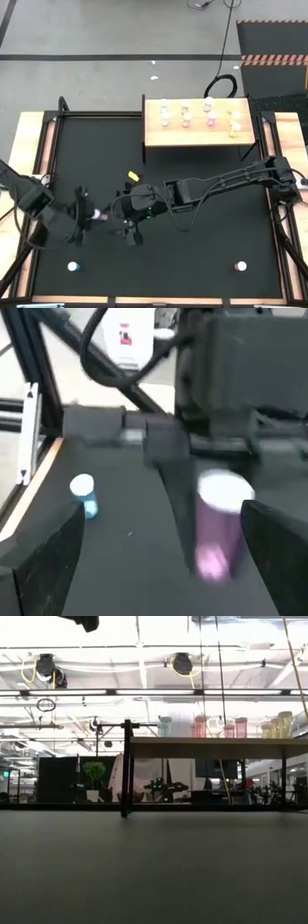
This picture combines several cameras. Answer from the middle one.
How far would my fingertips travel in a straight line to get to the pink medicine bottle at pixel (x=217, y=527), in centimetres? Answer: The Euclidean distance from the gripper fingertips to the pink medicine bottle at pixel (x=217, y=527) is 5.7 cm.
